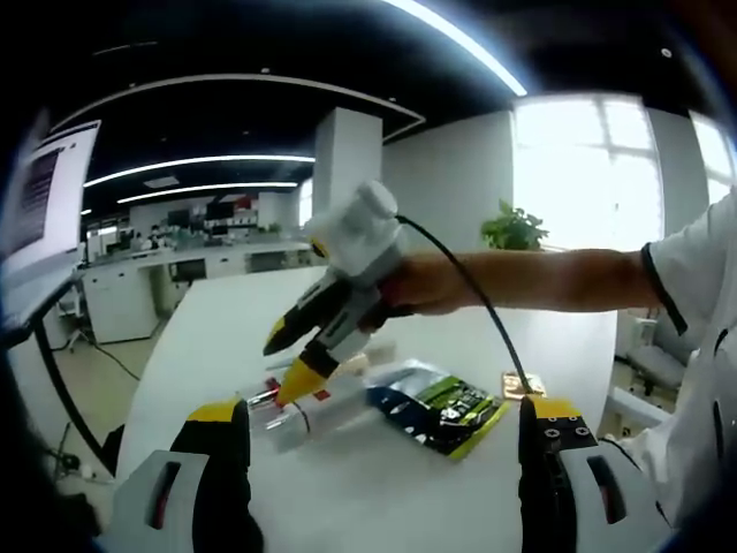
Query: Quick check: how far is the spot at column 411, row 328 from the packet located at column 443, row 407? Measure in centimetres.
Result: roughly 23.0 centimetres
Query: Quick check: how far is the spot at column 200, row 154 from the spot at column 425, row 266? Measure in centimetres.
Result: roughly 502.0 centimetres
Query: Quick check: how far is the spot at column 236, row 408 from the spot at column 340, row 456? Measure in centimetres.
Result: roughly 13.9 centimetres
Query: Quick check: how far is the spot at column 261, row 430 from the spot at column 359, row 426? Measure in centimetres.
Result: roughly 10.2 centimetres
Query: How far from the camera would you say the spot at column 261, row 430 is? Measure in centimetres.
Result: roughly 19.9 centimetres
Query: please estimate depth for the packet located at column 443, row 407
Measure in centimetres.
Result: roughly 24.6 centimetres
